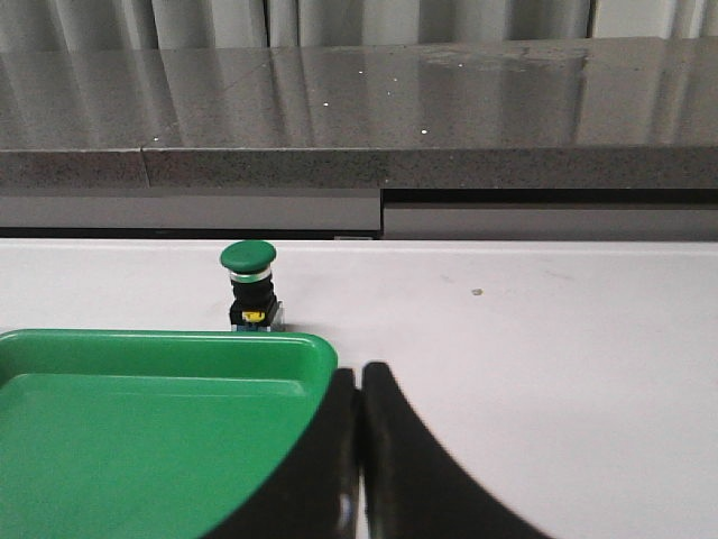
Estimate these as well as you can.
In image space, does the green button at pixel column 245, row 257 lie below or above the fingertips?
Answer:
The green button at pixel column 245, row 257 appears above the fingertips in the photo.
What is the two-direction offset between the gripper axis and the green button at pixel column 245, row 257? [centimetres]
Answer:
Move the gripper 8.0 cm to the left and 6.1 cm down.
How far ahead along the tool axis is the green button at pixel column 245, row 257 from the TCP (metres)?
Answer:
0.252 m from the fingertips.
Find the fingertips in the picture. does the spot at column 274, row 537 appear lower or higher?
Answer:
In the picture, the spot at column 274, row 537 appears lower than the fingertips.
